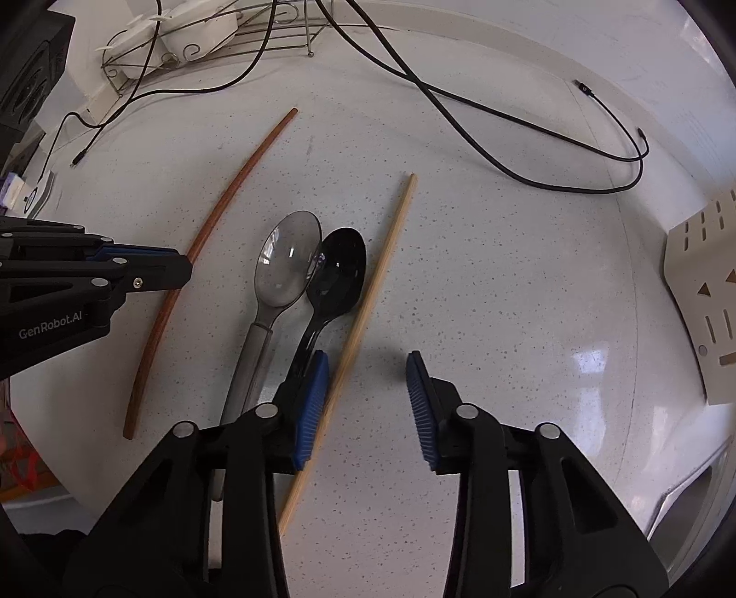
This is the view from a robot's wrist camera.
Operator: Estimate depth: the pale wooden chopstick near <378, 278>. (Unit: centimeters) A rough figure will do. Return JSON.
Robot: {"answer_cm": 14}
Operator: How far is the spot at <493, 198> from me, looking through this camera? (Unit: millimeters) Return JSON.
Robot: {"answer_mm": 156}
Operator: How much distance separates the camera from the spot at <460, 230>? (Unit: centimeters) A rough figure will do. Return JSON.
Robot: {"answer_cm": 15}
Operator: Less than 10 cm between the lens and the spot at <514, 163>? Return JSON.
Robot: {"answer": false}
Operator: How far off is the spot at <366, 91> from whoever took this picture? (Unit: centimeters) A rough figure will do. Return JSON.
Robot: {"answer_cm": 18}
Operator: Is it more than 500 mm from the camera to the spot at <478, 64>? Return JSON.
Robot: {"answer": false}
